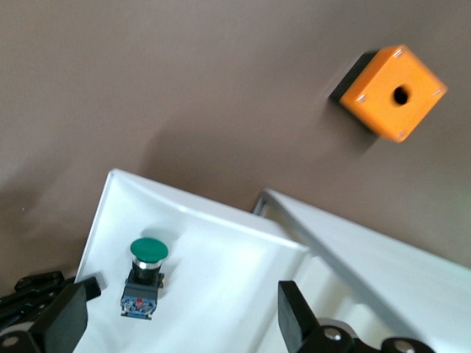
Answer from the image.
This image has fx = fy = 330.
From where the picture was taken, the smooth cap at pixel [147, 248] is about 30.9 cm away.
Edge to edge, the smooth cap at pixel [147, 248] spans 3.5 cm.
